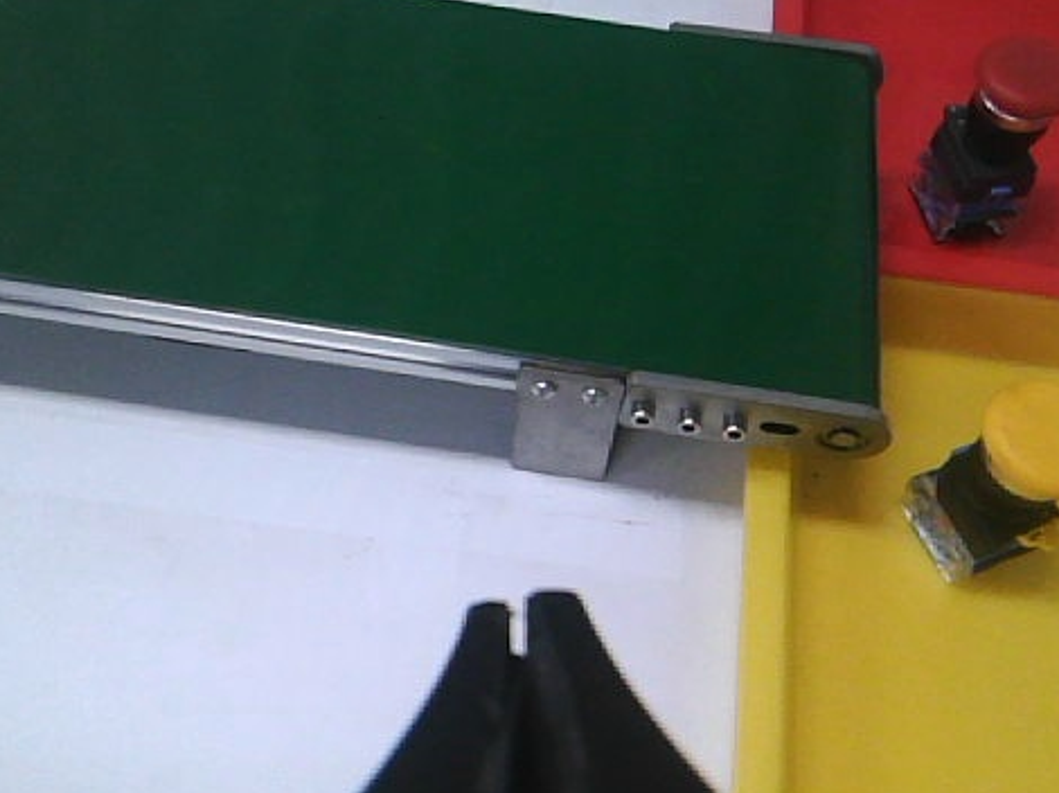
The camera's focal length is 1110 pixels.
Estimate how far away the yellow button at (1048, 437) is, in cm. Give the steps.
Actual size ≈ 3.6 cm
Opposite edges: (1048, 381), (1048, 499)
Size in the image = 499 - 381 = 118 px
Depth = focal length × actual size / size in the image = 1110 × 3.6 / 118 = 33.9 cm
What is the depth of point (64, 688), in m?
0.35
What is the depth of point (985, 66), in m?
0.40
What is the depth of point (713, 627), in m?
0.37
